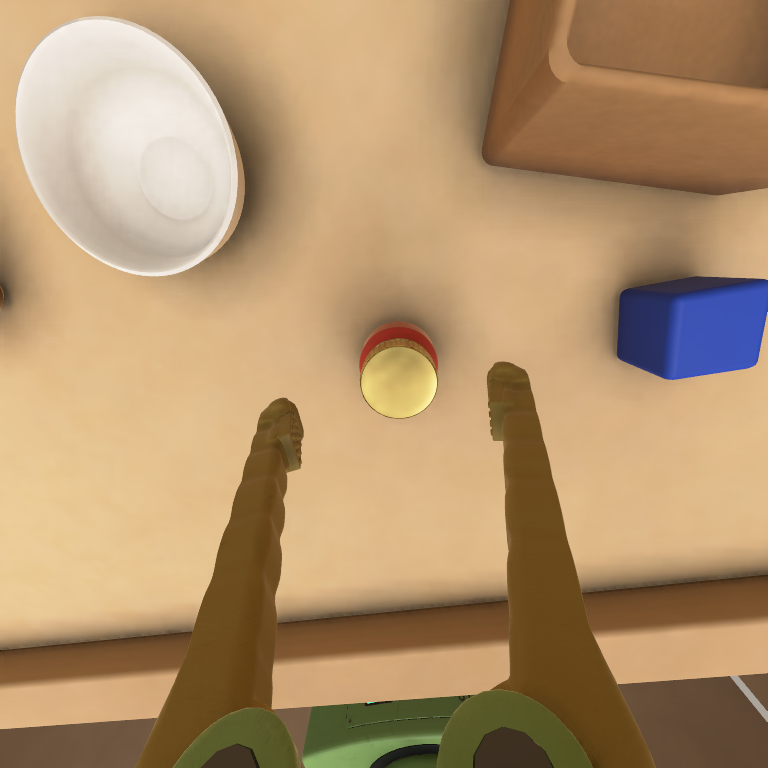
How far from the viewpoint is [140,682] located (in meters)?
0.318

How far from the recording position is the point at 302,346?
0.241 meters

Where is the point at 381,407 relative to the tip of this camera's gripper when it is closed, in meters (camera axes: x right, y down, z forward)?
(-0.006, 0.004, 0.017)

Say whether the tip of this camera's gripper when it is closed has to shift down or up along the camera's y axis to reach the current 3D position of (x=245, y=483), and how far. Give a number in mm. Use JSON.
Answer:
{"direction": "down", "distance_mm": 24}

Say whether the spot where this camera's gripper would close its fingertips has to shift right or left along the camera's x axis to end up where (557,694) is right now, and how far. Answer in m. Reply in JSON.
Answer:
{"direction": "right", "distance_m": 0.019}

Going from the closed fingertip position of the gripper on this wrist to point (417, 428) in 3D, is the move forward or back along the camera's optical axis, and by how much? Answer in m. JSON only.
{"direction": "forward", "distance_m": 0.087}

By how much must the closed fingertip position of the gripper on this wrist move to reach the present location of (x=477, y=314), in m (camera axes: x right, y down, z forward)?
(0.061, -0.057, 0.056)

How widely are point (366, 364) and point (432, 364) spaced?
36mm

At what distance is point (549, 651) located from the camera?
0.049 m

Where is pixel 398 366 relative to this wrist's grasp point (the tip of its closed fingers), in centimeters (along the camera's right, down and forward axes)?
(0.4, -1.9, 0.8)

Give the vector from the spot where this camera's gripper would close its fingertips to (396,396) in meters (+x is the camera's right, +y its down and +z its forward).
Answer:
(0.003, -0.002, 0.014)

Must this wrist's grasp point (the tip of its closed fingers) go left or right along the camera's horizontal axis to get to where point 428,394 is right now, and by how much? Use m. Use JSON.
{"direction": "right", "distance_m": 0.021}

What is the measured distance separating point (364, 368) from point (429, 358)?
3.6cm

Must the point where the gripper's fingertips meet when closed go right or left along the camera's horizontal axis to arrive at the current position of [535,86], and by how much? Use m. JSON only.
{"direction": "right", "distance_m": 0.046}

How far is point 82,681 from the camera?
1.055 ft

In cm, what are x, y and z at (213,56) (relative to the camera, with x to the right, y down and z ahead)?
(-9.6, -18.4, 18.6)

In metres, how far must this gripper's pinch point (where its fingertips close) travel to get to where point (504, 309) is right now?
0.113

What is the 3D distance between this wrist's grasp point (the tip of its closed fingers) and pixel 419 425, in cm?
9.2

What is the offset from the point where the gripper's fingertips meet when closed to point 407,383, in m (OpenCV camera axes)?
(0.009, -0.009, 0.011)

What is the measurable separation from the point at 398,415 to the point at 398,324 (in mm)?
62
